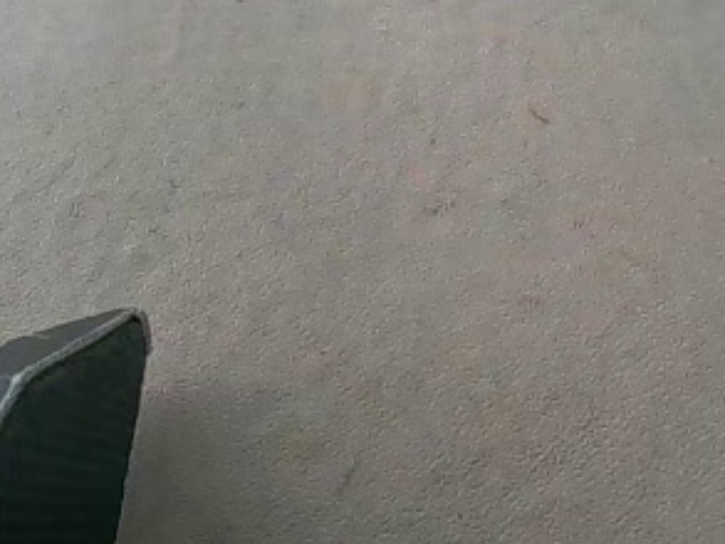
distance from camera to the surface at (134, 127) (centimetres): 13.6
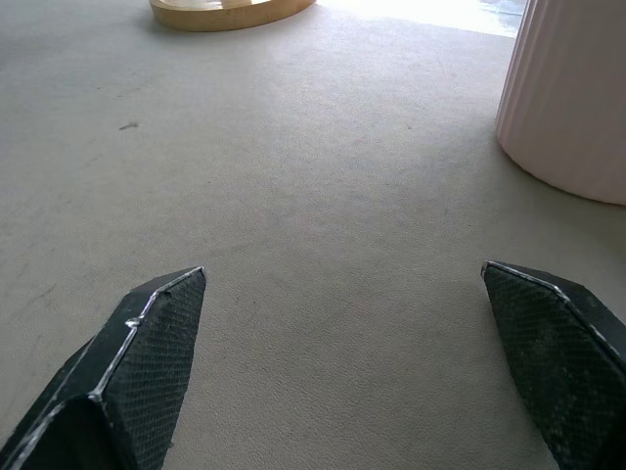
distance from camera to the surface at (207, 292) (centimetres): 11.4
